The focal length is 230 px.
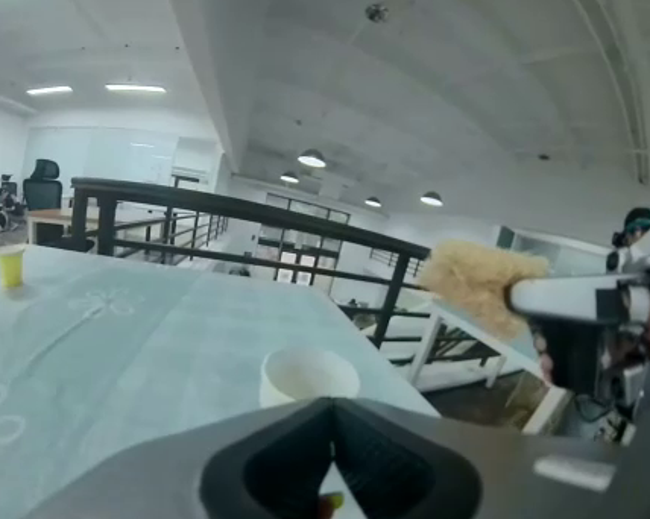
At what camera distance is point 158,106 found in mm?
3634

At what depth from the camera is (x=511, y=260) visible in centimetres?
13.2

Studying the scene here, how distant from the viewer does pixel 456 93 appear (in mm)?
2803

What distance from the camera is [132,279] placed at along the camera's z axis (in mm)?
495

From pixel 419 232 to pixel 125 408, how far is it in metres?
6.90

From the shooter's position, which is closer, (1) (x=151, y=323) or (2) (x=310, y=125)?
(1) (x=151, y=323)

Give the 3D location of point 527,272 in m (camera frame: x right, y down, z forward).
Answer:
(0.137, 0.005, 0.126)

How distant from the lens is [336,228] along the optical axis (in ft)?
3.22

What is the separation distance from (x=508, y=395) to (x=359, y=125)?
4874mm

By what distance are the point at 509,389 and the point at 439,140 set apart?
439.3 centimetres

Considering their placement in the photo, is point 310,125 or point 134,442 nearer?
point 134,442

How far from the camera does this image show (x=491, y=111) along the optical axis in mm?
2860

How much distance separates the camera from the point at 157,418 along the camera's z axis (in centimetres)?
17.6

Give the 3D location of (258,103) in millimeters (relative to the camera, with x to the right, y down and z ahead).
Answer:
(-1254, -3047, 3997)

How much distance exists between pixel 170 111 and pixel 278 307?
5377 millimetres

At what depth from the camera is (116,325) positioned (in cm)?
30.2

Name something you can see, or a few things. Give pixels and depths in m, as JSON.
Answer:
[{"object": "cup", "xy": [309, 378], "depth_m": 0.252}]

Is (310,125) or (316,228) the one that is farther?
(310,125)
